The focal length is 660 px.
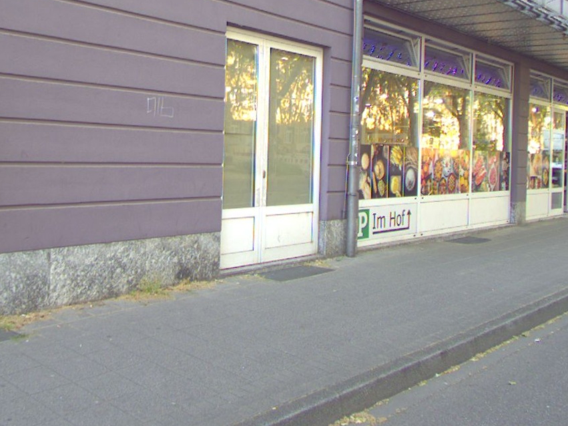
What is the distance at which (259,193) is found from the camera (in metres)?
7.28

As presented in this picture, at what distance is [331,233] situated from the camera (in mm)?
8298

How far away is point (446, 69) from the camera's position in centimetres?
1319

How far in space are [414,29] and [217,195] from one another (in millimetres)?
5236

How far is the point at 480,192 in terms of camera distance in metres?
12.4

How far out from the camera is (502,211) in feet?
43.6

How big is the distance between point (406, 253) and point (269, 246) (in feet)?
7.26

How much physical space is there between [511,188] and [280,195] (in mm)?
7300

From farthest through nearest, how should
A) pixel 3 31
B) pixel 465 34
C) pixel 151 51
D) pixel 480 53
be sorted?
pixel 480 53 → pixel 465 34 → pixel 151 51 → pixel 3 31

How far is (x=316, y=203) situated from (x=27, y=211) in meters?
4.14

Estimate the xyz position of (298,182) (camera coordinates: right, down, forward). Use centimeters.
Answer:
(15, -34, 791)

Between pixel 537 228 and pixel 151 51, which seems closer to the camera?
pixel 151 51

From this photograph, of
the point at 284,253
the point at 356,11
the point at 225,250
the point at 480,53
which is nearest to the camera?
the point at 225,250

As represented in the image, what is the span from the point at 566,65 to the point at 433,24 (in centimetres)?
660

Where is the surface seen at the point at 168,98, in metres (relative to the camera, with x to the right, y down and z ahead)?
(-1.03, -0.99, 5.84)

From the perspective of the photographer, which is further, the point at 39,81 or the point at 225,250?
the point at 225,250

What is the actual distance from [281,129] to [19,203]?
361cm

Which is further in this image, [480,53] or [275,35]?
[480,53]

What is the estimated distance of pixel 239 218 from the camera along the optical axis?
22.9 ft

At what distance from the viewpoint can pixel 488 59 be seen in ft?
43.1

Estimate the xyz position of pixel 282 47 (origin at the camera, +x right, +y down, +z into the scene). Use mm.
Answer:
(-14, -1777, 7450)

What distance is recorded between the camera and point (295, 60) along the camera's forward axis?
776 cm

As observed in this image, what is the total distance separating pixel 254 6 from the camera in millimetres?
6737
